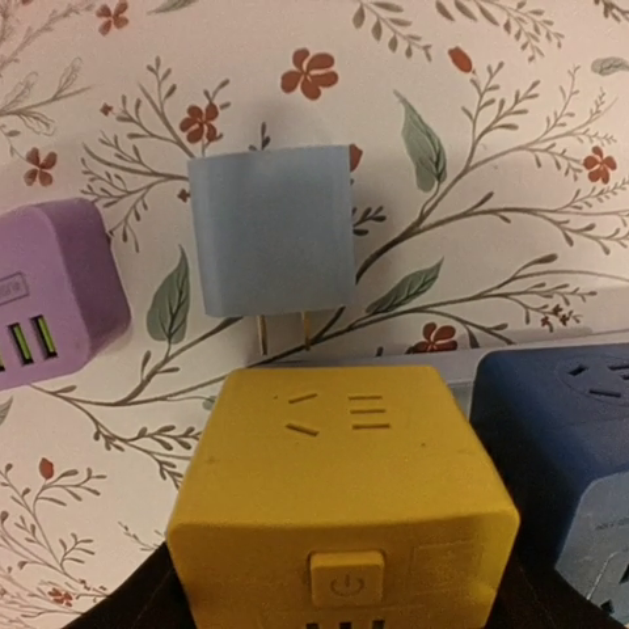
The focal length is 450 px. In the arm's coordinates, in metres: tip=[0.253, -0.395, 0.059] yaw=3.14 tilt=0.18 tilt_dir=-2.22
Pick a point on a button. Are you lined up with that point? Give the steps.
Button: at (347, 579)
Going straight down, the gripper lands at: (323, 409)
Offset right in the image: about -0.002 m
Offset up in the image: about 0.020 m, after correcting for the viewing angle (in raw pixels, the point is below the landing spot)
Image right, in the arm's axes = (cos(yaw), sin(yaw)) = (cos(3.14), sin(3.14)) = (-1.000, 0.002)
Image up, in the arm's axes = (-sin(yaw), cos(yaw)) = (-0.002, -1.000)
Move = offset right * image right + offset up * image up = -0.002 * (-1.000, 0.002) + 0.020 * (-0.002, -1.000) = (0.002, -0.020) m
Goal = tip + move = (0.253, -0.395) + (0.002, -0.020) = (0.255, -0.415) m
Length of the move = sqrt(0.002^2 + (-0.020)^2) = 0.02010 m
Lined up (within 0.02 m)? 0.02010 >= 0.02, so no
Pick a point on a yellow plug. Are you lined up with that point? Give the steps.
Yellow plug: at (343, 503)
Going straight down, the gripper lands at: (323, 409)
Offset right in the image: about -0.002 m
Offset up in the image: about 0.030 m, after correcting for the viewing angle (in raw pixels, the point is below the landing spot)
Image right, in the arm's axes = (cos(yaw), sin(yaw)) = (cos(3.14), sin(3.14)) = (-1.000, 0.002)
Image up, in the arm's axes = (-sin(yaw), cos(yaw)) = (-0.002, -1.000)
Move = offset right * image right + offset up * image up = -0.002 * (-1.000, 0.002) + 0.030 * (-0.002, -1.000) = (0.002, -0.030) m
Goal = tip + move = (0.253, -0.395) + (0.002, -0.030) = (0.255, -0.425) m
Length of the move = sqrt(0.002^2 + (-0.030)^2) = 0.030 m
Lined up (within 0.02 m)? 0.030 >= 0.02, so no
